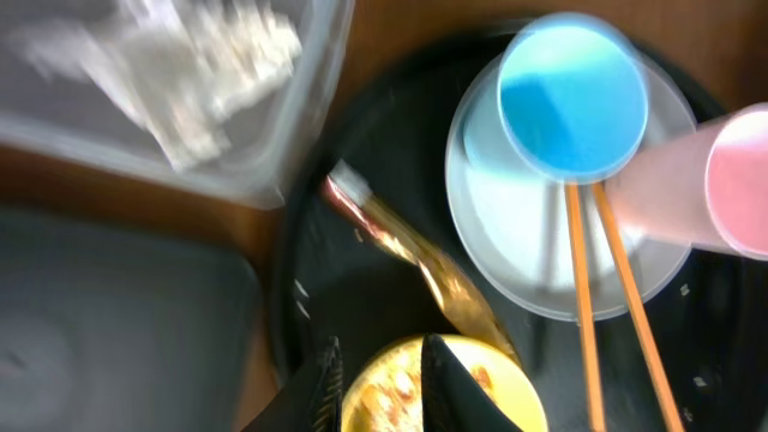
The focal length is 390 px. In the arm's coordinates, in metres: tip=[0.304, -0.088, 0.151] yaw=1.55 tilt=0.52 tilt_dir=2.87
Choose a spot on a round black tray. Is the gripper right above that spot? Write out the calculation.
Round black tray: pixel (351, 294)
Going straight down, the gripper lands at: (347, 280)
Error right in the image: about 0.002 m
Error up in the image: about -0.009 m
Image right, in the arm's axes = (cos(yaw), sin(yaw)) = (cos(1.55), sin(1.55)) = (0.021, 1.000)
Image up, in the arm's axes = (-sin(yaw), cos(yaw)) = (-1.000, 0.021)
Move = error right * image right + error up * image up = 0.002 * (0.021, 1.000) + (-0.009) * (-1.000, 0.021) = (0.009, 0.002) m
New position = tip + move = (0.304, -0.088) + (0.009, 0.002) = (0.313, -0.086) m
Distance to move = sqrt(0.009^2 + 0.002^2) = 0.009 m
Lined up (within 0.02 m)? 0.009 < 0.02, so yes
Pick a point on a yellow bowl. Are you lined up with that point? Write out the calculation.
Yellow bowl: pixel (513, 395)
Going straight down, the gripper lands at: (347, 280)
Error right in the image: about 0.095 m
Error up in the image: about -0.063 m
Image right, in the arm's axes = (cos(yaw), sin(yaw)) = (cos(1.55), sin(1.55)) = (0.021, 1.000)
Image up, in the arm's axes = (-sin(yaw), cos(yaw)) = (-1.000, 0.021)
Move = error right * image right + error up * image up = 0.095 * (0.021, 1.000) + (-0.063) * (-1.000, 0.021) = (0.065, 0.094) m
New position = tip + move = (0.304, -0.088) + (0.065, 0.094) = (0.369, 0.006) m
Distance to move = sqrt(0.065^2 + 0.094^2) = 0.114 m
Lined up (within 0.02 m)? 0.114 >= 0.02, so no
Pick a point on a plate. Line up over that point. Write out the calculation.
Plate: pixel (508, 211)
Going straight down, the gripper lands at: (347, 280)
Error right in the image: about 0.109 m
Error up in the image: about 0.047 m
Image right, in the arm's axes = (cos(yaw), sin(yaw)) = (cos(1.55), sin(1.55)) = (0.021, 1.000)
Image up, in the arm's axes = (-sin(yaw), cos(yaw)) = (-1.000, 0.021)
Move = error right * image right + error up * image up = 0.109 * (0.021, 1.000) + 0.047 * (-1.000, 0.021) = (-0.045, 0.110) m
New position = tip + move = (0.304, -0.088) + (-0.045, 0.110) = (0.259, 0.022) m
Distance to move = sqrt((-0.045)^2 + 0.110^2) = 0.119 m
Already lined up (within 0.02 m)? 0.119 >= 0.02, so no
